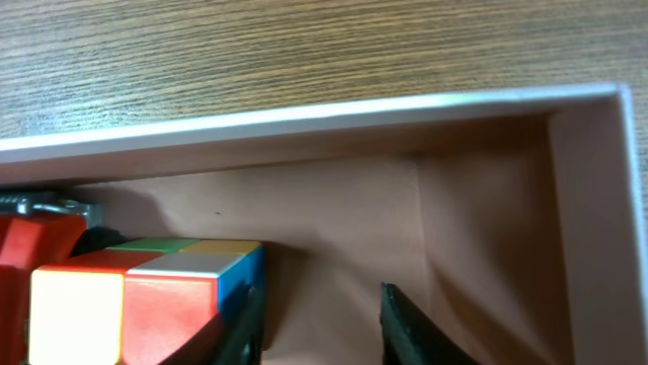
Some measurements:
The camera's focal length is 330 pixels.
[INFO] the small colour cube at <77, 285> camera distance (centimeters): 8
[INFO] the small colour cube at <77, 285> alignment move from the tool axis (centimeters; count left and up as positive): +6, +1
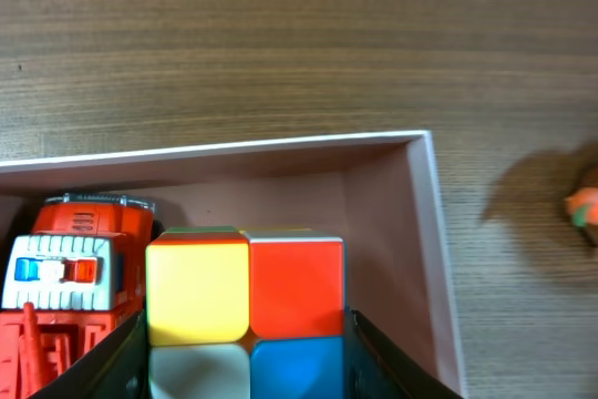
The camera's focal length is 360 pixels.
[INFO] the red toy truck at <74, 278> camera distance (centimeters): 13
